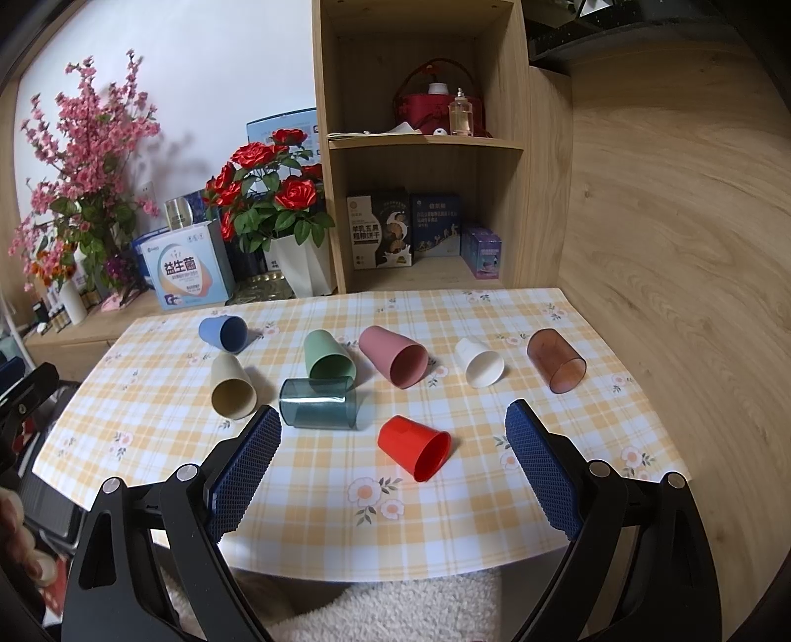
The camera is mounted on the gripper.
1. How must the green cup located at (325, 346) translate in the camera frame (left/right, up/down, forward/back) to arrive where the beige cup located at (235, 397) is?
Left by 15.0 cm, down by 8.3 cm, back by 1.1 cm.
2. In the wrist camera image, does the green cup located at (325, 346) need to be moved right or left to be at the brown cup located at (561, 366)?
Right.
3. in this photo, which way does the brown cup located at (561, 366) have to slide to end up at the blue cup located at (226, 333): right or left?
Left.
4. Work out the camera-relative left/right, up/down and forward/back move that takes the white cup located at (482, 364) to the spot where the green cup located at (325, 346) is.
Left by 23.5 cm, up by 2.9 cm, back by 0.8 cm.
